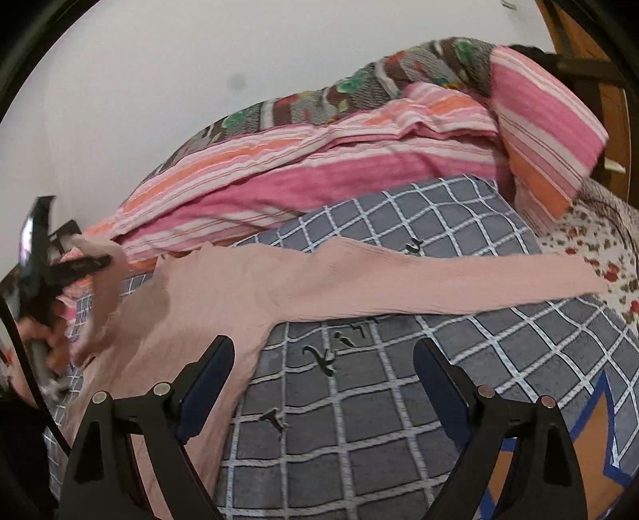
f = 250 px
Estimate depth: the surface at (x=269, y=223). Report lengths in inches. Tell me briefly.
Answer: Looks like 15.6 in.
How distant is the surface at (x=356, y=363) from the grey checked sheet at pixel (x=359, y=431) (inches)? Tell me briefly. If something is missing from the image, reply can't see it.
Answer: They're about 2.3 in apart.
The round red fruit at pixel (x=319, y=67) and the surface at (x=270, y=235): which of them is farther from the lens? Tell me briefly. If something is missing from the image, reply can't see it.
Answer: can't see it
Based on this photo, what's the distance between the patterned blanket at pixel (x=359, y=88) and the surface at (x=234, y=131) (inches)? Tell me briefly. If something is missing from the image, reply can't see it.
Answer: About 11.1 in.
